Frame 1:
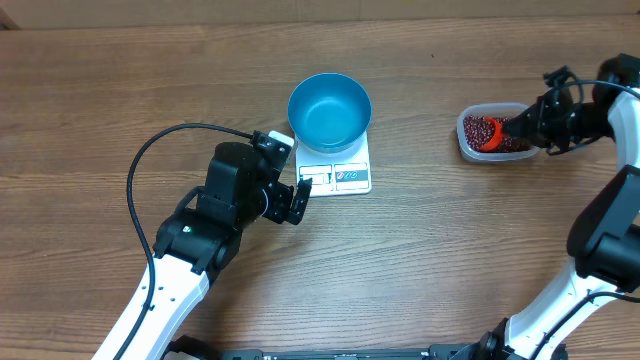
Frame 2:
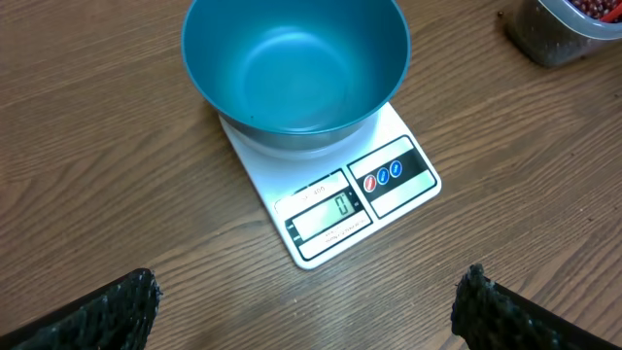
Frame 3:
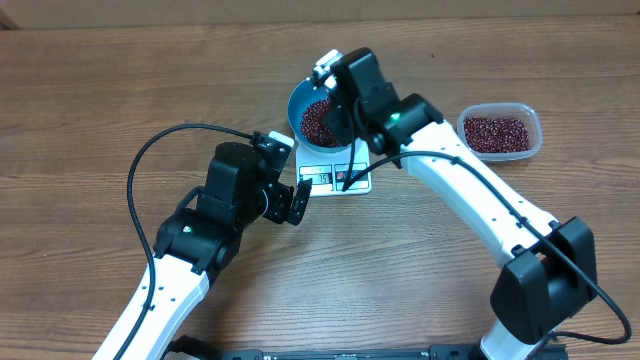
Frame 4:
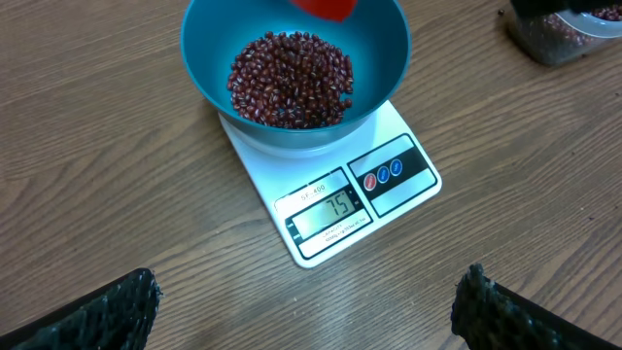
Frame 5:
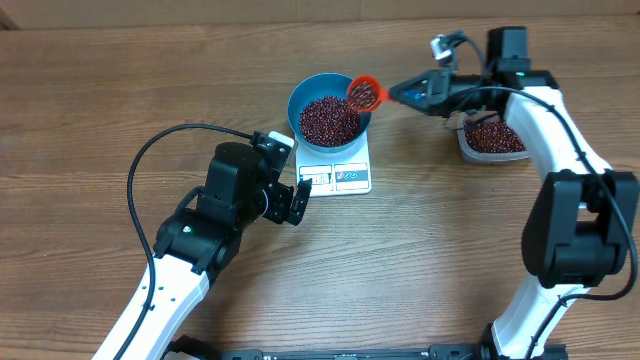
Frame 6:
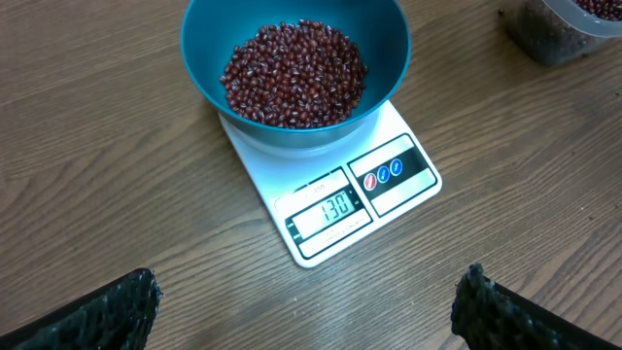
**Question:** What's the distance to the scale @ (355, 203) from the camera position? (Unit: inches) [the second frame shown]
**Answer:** 10.8 in

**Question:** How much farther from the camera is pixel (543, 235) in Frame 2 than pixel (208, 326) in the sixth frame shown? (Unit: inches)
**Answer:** 1.7 in

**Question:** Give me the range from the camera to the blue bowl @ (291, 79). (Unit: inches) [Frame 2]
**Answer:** 11.4 in

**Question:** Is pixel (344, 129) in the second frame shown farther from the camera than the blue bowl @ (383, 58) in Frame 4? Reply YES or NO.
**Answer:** NO

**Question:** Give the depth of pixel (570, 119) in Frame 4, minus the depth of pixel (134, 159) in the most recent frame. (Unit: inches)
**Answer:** 1.8 in

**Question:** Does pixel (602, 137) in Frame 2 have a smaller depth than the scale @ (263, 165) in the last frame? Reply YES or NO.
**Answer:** NO

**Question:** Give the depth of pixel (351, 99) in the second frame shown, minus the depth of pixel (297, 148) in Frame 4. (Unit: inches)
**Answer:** 1.5 in

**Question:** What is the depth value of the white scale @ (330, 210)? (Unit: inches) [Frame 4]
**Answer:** 10.6 in

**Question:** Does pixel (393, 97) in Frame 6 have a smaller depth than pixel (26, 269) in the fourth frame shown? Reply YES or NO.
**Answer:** NO

